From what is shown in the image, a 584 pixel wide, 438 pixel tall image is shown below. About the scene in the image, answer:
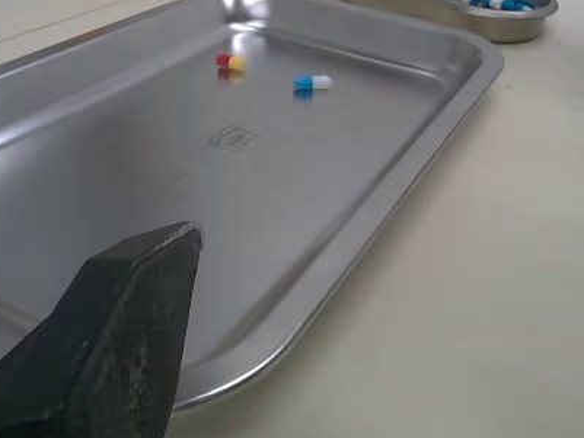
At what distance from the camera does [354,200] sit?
0.24m

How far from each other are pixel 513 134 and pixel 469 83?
0.116ft

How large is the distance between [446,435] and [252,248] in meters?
0.10

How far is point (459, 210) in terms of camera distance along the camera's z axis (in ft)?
0.77

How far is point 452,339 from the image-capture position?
180mm

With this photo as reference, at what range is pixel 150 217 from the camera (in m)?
0.23

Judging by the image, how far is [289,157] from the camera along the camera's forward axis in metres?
0.27

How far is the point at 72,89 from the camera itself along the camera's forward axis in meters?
0.32

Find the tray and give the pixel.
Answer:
(104, 185)

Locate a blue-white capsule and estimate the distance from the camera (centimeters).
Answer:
(312, 83), 32.7 centimeters

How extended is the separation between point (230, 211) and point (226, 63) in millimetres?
144

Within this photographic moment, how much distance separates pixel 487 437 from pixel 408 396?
24 mm

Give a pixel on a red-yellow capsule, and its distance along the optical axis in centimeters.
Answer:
(232, 63), 34.8 centimeters

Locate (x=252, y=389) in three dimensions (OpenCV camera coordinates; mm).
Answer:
(-11, 48, 167)

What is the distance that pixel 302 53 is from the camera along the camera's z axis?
372 millimetres

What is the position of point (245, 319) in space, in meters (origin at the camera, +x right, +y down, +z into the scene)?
(-0.014, 0.032, 0.190)

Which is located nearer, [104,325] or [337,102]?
[104,325]

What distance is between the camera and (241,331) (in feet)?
0.61

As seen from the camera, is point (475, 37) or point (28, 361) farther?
point (475, 37)
